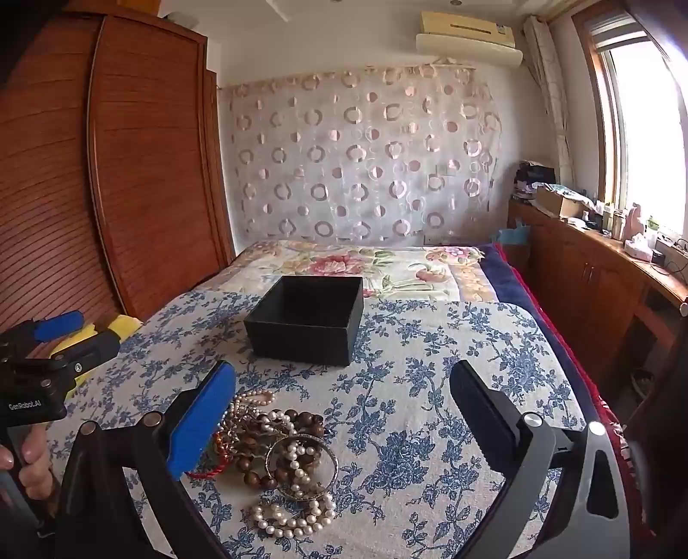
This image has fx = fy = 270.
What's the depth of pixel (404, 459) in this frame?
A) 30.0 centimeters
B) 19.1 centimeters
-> B
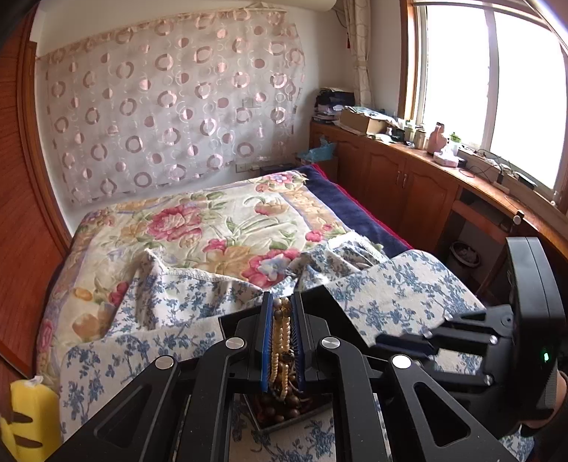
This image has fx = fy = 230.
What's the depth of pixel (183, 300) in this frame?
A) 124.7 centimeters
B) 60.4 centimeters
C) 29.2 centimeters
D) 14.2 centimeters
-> B
